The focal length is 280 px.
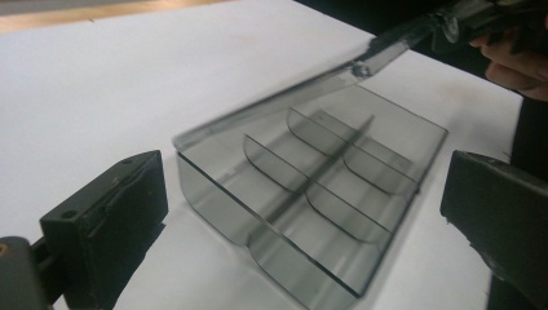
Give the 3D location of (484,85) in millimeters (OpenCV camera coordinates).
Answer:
(335, -111, 444)

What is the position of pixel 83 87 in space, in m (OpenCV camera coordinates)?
(-0.181, -0.065, 0.264)

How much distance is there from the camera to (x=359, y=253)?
18.5cm

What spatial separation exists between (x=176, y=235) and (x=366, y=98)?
274 mm

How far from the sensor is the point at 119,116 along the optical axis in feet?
0.800

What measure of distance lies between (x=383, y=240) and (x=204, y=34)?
14.11 inches

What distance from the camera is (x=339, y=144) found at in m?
0.269

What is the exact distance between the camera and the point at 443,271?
0.188m

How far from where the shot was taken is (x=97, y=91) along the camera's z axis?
0.264 meters

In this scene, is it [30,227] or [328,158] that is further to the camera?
[328,158]

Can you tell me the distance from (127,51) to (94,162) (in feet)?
0.603

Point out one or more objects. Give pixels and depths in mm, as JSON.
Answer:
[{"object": "box", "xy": [310, 208], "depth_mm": 206}]

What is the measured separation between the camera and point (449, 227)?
0.711 ft

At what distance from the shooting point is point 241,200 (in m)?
0.196

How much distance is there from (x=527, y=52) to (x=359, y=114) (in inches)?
5.86

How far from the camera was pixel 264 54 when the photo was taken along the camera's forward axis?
0.388 m

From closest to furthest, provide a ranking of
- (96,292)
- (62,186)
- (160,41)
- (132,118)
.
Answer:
(96,292) < (62,186) < (132,118) < (160,41)

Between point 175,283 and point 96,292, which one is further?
point 175,283
